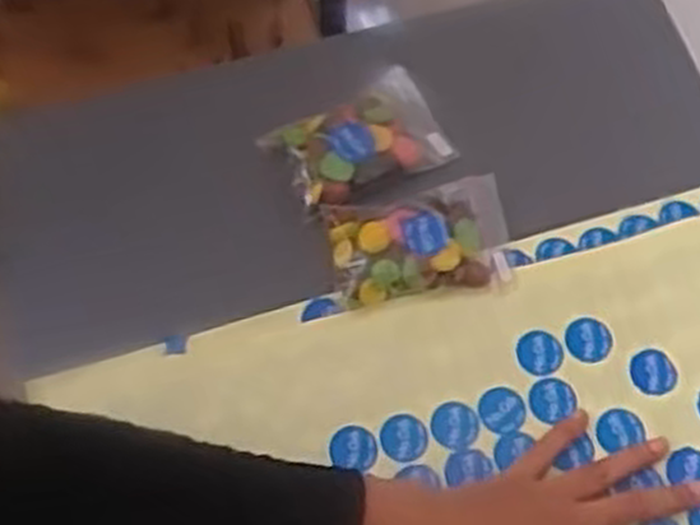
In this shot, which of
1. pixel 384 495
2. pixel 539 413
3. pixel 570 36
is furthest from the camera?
pixel 570 36

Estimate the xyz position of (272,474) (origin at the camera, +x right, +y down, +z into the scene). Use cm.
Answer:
(-4.1, 11.1, 51.9)

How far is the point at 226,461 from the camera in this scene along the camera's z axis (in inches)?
20.46

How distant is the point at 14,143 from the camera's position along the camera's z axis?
73.7 cm

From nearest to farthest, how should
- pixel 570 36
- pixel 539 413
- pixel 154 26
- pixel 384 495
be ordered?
pixel 384 495 → pixel 539 413 → pixel 570 36 → pixel 154 26

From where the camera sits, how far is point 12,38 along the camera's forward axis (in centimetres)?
139.9

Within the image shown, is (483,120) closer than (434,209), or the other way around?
(434,209)

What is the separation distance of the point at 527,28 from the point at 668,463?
1.019 feet

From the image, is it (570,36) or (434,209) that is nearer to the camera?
(434,209)

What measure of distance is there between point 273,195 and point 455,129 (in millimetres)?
158

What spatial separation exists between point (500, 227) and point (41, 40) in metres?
0.965

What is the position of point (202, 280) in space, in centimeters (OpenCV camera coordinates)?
(-12.0, 1.5, 81.1)

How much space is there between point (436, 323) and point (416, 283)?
0.091 feet

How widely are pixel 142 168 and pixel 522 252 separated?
302mm

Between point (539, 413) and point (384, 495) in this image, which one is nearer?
point (384, 495)

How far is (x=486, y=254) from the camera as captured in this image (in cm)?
63.9

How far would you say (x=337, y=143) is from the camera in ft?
2.117

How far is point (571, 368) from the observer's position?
61.4 centimetres

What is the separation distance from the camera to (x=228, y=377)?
612mm

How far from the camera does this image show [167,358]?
0.614m

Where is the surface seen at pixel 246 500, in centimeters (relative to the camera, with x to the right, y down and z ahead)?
(-5.2, 11.9, 49.7)

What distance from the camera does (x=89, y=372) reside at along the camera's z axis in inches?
24.08

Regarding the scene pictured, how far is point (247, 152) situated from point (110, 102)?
108mm
